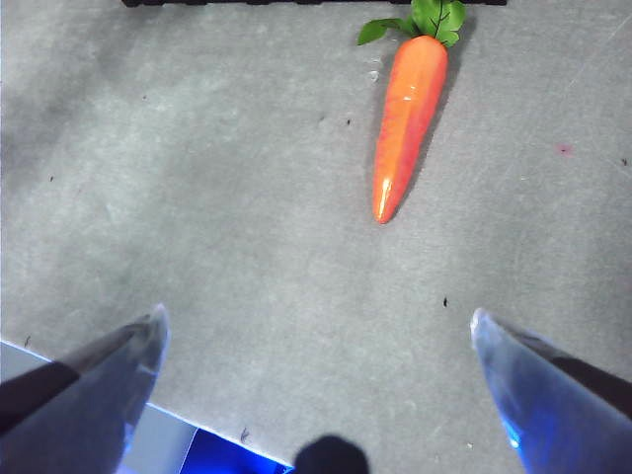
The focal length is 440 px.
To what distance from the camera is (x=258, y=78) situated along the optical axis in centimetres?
40.5

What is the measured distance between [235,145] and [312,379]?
20.7 cm

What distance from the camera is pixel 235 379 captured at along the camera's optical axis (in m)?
0.317

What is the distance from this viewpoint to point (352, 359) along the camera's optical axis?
0.982 feet

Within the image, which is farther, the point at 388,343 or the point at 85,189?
the point at 85,189

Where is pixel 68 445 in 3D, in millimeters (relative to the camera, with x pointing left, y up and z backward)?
(48, -40, -84)

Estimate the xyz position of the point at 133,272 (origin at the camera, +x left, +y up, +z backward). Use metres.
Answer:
(0.158, -0.030, -0.371)

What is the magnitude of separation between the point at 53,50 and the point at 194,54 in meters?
0.192

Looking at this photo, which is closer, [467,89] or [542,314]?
[542,314]

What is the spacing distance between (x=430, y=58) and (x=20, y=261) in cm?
39.5

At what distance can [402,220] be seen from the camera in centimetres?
32.2

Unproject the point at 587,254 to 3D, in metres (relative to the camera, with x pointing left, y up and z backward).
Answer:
(-0.165, -0.012, -0.280)

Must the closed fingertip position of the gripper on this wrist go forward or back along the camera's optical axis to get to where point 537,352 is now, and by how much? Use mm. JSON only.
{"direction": "back", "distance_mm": 29}

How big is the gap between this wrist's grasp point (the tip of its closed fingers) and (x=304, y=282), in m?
0.194

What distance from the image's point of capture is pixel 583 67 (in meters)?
0.322

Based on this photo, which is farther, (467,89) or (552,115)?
(467,89)

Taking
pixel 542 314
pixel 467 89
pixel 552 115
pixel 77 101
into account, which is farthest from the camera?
pixel 77 101

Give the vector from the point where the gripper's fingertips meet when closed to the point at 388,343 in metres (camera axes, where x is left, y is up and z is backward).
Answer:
(-0.043, -0.046, -0.163)

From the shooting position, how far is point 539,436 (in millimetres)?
100

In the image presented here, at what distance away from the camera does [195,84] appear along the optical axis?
1.393 ft

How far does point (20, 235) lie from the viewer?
0.421m

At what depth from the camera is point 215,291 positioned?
1.130 ft

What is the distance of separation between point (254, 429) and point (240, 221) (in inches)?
6.08

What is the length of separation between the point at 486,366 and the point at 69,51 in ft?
1.806

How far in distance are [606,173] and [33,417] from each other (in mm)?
328

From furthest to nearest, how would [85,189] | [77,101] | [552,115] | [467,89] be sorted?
[77,101]
[85,189]
[467,89]
[552,115]

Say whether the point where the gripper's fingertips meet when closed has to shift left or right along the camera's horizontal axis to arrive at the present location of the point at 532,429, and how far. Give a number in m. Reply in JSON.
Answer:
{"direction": "right", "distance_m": 0.048}
